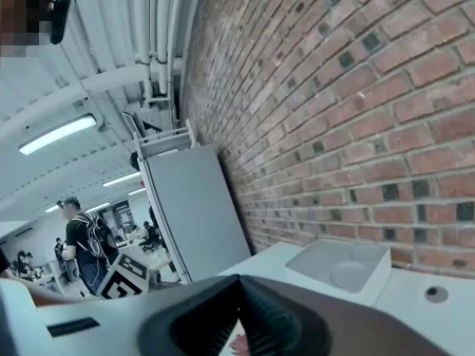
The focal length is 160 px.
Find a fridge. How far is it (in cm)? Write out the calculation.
Pixel: (190, 198)
Endpoints: (158, 224), (230, 198)
Span in the image = sqrt((230 - 158)^2 + (224 - 198)^2) = 77 px
Real span ≈ 54.0 cm
Depth = focal length * real span / span in the image = 160 * 54.0 / 77 = 112.2 cm
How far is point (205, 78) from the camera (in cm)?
106.6
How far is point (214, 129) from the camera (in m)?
1.22
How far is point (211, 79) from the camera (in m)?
0.98
